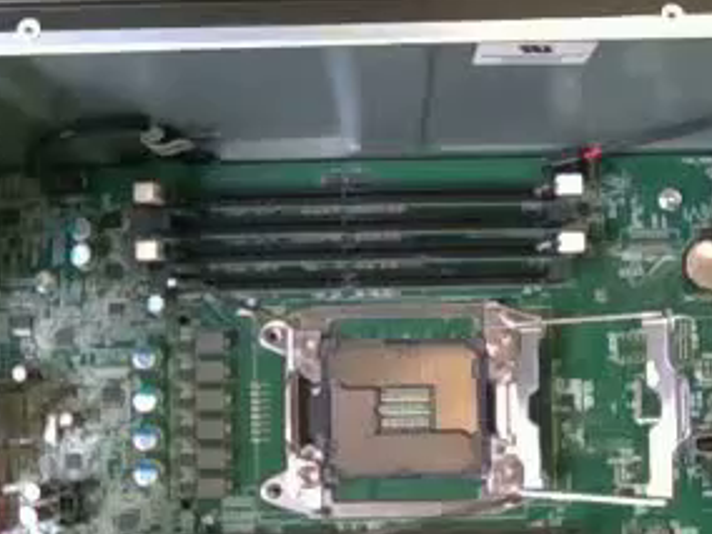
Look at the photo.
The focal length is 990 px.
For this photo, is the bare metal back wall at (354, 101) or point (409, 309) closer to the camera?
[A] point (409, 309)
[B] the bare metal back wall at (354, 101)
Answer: [B]
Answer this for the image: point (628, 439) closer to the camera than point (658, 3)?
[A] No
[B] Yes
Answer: [A]
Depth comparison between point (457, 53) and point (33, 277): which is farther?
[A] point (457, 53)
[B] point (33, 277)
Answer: [B]
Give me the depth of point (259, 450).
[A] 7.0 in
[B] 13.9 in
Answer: [B]
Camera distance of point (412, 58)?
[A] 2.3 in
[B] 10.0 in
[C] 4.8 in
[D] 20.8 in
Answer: [B]
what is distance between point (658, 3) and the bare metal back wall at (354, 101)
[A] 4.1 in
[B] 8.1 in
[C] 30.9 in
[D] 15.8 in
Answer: [A]
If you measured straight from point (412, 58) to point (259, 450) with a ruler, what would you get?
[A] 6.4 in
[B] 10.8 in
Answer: [A]
